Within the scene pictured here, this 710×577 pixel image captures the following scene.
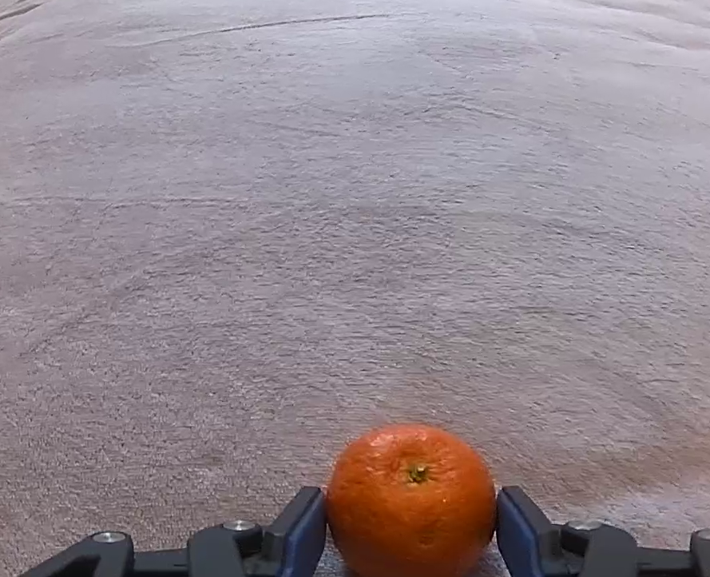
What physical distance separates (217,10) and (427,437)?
19.30 inches

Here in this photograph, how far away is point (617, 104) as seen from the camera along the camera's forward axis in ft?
1.23

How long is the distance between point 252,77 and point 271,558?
34.6 centimetres

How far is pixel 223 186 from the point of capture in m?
0.29

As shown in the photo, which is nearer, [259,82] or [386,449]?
[386,449]

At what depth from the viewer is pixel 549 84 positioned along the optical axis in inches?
15.32

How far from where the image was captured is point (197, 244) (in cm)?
25.3

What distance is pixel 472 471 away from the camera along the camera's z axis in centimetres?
14.2

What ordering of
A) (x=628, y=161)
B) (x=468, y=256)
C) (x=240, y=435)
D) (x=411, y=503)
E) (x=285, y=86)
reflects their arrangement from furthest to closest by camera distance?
(x=285, y=86) → (x=628, y=161) → (x=468, y=256) → (x=240, y=435) → (x=411, y=503)

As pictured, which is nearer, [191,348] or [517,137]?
[191,348]

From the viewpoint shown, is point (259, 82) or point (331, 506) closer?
point (331, 506)

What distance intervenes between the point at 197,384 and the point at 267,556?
0.336 ft

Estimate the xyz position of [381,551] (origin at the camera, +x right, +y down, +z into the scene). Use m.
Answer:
(0.005, 0.062, 0.132)

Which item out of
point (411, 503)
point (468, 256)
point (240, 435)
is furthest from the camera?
point (468, 256)

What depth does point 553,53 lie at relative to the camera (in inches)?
17.39

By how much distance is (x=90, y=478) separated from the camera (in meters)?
0.17

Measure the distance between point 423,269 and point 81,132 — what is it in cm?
23.9

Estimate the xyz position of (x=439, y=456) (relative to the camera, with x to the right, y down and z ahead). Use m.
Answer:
(0.021, 0.042, 0.143)

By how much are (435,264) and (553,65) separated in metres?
0.27

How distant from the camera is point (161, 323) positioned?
21.9 centimetres

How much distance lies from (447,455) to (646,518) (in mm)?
75

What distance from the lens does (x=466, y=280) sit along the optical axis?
237 mm

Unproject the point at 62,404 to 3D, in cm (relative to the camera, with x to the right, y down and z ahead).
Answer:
(-10.4, 3.8, 19.1)
